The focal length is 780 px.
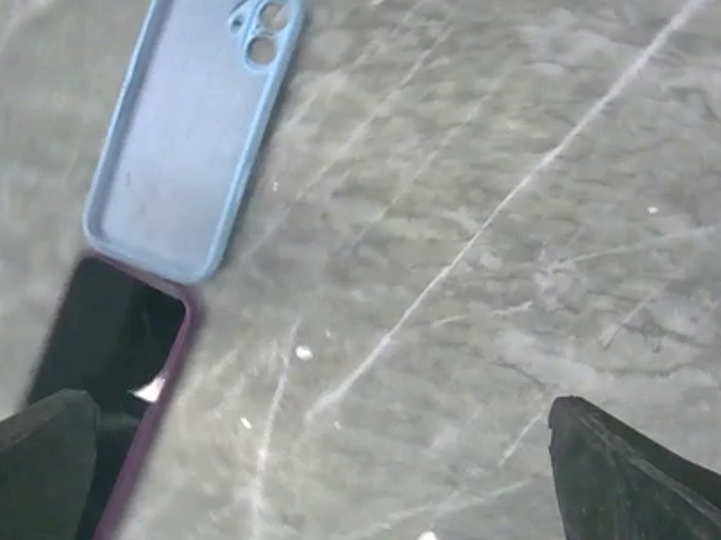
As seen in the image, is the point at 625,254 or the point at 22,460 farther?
the point at 625,254

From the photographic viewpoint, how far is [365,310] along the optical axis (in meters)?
0.37

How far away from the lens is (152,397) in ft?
1.26

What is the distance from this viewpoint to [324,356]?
37.2 centimetres

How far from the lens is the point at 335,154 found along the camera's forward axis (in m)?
0.37

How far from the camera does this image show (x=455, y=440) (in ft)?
1.17

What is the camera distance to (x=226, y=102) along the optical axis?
38.3 cm

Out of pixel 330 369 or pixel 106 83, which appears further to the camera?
pixel 106 83

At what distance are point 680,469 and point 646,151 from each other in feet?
0.88

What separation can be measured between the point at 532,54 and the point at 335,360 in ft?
0.55

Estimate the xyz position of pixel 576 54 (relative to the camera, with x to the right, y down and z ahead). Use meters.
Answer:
(0.096, -0.096, 0.352)

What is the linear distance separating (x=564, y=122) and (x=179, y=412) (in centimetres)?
23.1

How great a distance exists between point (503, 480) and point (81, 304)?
0.740 feet

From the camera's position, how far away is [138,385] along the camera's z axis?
1.263 feet

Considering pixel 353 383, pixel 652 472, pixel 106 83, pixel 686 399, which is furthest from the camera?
pixel 106 83

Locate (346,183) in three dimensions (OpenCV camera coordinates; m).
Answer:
(-0.007, -0.041, 0.372)

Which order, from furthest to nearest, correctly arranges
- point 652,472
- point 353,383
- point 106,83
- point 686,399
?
point 106,83 > point 353,383 > point 686,399 > point 652,472

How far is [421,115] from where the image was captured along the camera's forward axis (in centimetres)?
36.6

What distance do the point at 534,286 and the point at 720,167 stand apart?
0.09m

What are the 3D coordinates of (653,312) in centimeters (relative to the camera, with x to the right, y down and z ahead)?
(12.9, 1.9, 34.1)

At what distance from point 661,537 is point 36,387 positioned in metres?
0.37

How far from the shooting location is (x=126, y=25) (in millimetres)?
400

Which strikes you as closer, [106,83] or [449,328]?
[449,328]
